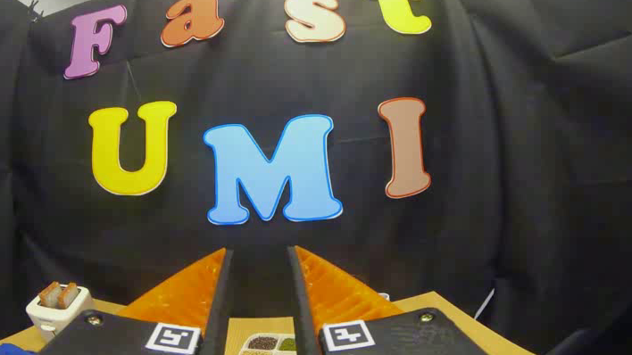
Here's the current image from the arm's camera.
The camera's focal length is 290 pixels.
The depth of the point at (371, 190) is 75.8 centimeters.
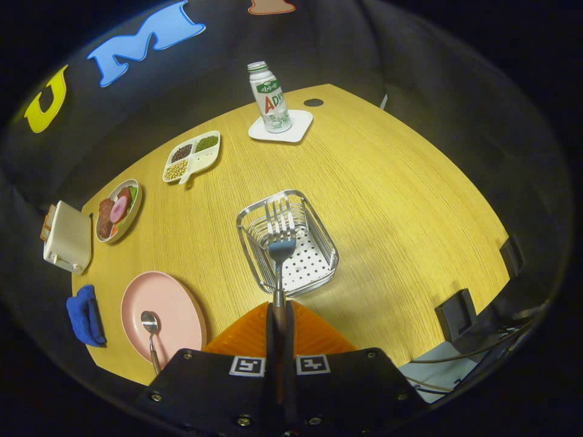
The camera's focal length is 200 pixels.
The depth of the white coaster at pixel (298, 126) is 40.1 centimeters.
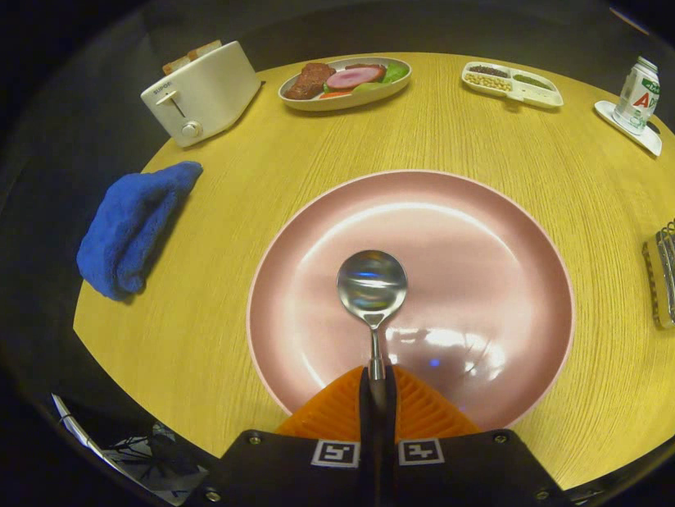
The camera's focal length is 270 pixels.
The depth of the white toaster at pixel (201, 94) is 26.6 centimeters.
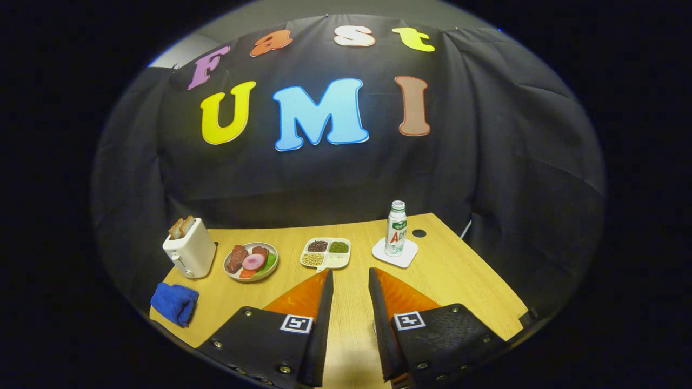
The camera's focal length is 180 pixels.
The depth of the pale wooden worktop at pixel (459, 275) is 38.7 centimeters.
